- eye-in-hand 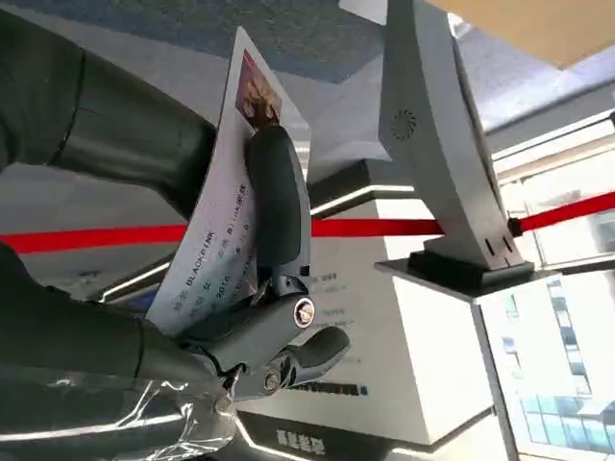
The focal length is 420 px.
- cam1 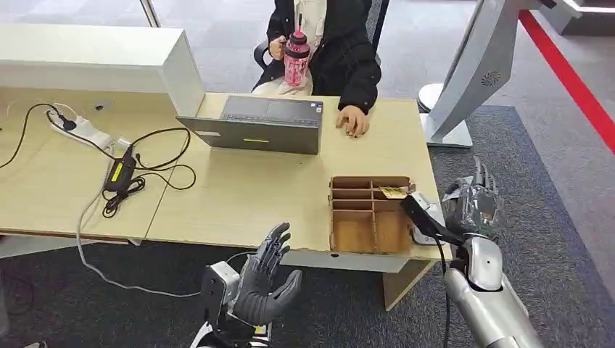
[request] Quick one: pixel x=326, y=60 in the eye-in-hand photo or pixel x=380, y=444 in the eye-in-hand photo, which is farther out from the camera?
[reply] pixel x=380, y=444 in the eye-in-hand photo
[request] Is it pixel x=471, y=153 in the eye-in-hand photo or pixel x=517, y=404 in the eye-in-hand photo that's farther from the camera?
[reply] pixel x=517, y=404 in the eye-in-hand photo
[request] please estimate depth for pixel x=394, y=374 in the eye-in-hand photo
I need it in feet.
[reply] 10
